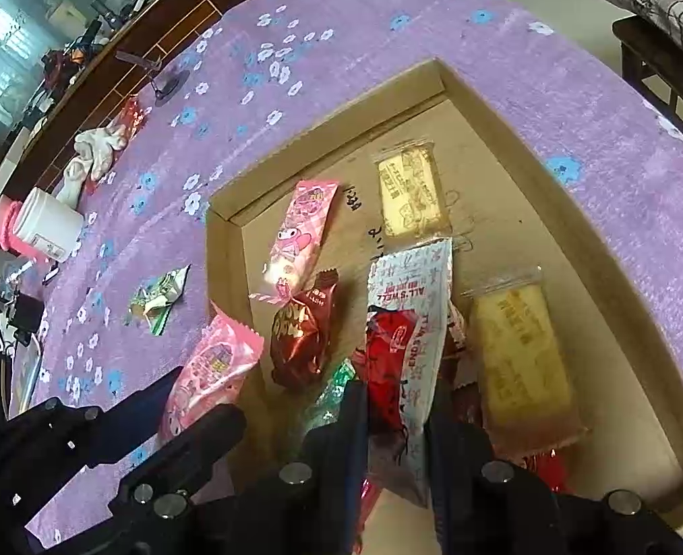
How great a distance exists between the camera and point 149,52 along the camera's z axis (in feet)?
3.447

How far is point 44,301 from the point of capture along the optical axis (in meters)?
0.565

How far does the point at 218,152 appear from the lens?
420 mm

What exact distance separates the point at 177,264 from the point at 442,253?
1.047 ft

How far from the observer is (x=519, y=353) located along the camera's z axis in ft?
0.532

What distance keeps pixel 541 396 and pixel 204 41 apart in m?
0.747

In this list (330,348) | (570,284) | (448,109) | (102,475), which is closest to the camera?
(570,284)

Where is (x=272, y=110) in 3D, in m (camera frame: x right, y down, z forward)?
(-0.074, -0.171, 0.399)

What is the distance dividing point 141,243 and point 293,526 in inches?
16.08

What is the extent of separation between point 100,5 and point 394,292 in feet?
5.017

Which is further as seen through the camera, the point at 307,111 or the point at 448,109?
the point at 307,111

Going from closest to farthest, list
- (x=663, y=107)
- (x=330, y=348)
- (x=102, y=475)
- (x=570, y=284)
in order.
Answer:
(x=570, y=284) < (x=330, y=348) < (x=102, y=475) < (x=663, y=107)

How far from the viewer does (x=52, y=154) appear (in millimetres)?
1156

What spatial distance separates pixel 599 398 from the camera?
153 mm

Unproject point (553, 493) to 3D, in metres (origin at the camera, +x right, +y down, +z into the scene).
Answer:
(0.040, 0.042, 0.065)

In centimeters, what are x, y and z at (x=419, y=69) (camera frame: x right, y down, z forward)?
(5.0, -14.5, 25.9)

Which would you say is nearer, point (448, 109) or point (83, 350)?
point (448, 109)

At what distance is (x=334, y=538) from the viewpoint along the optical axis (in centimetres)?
6.5

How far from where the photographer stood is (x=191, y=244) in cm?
37.2

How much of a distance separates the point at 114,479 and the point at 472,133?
0.414 meters

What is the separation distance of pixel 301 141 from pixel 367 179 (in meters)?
0.056

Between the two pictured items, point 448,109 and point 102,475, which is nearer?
point 448,109

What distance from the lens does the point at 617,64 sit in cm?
97.7
